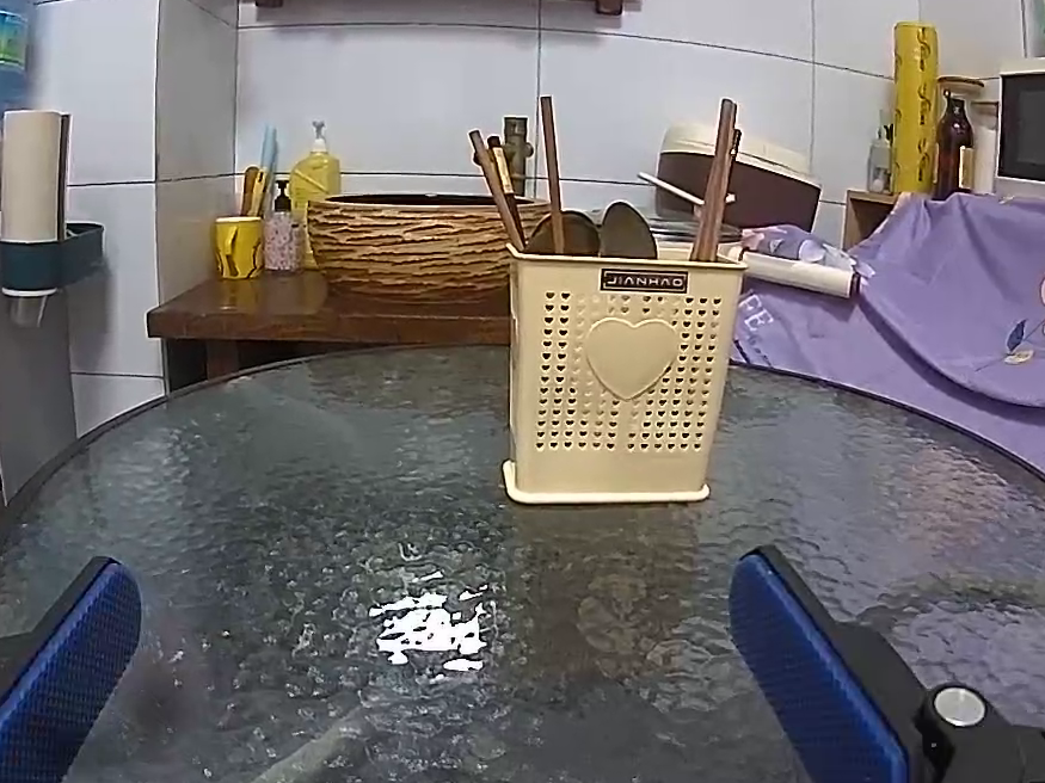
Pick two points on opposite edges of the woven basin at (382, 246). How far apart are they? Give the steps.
Real size: about 14.7 cm
Edges: (407, 195), (407, 298)
Apparent size = 298 - 195 = 103 px
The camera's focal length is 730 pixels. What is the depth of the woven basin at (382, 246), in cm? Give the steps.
Distance = focal length * real size / apparent size = 730 * 14.7 / 103 = 104.2 cm
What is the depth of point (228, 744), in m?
0.243
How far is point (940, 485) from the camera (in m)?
0.460
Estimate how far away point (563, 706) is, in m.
0.271
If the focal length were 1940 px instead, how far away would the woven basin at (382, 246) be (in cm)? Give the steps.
Distance = focal length * real size / apparent size = 1940 * 14.7 / 103 = 276.9 cm
